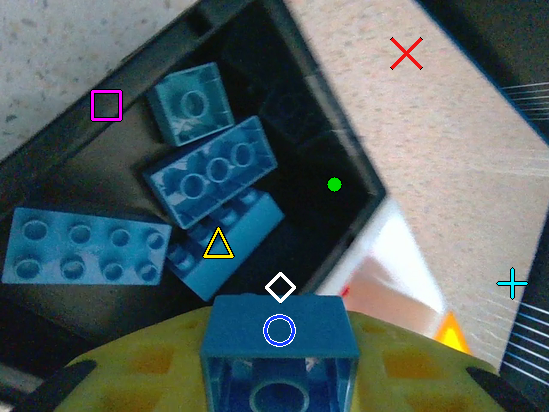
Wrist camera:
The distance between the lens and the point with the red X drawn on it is 27.8 centimeters.
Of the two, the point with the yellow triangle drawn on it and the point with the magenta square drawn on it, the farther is the point with the yellow triangle drawn on it.
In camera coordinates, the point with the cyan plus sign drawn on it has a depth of 52.7 centimeters.
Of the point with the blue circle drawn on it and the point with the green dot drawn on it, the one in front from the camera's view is the point with the blue circle drawn on it.
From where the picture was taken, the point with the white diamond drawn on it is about 15.9 centimeters away.
